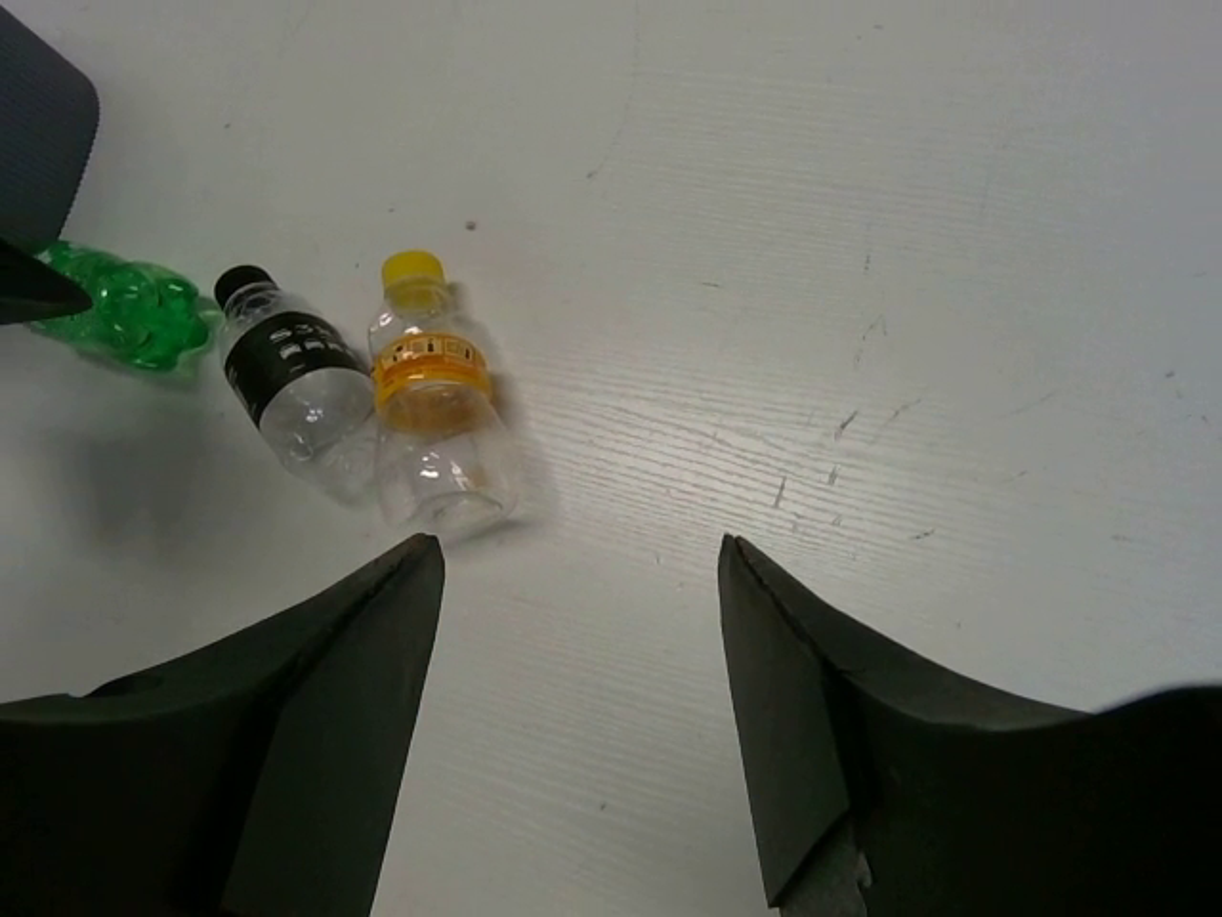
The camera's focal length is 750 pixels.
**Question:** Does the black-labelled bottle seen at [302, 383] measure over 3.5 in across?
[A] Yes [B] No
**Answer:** [B]

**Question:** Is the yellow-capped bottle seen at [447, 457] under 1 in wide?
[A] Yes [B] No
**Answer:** [B]

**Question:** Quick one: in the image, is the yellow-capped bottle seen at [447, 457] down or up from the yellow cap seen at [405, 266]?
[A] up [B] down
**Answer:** [B]

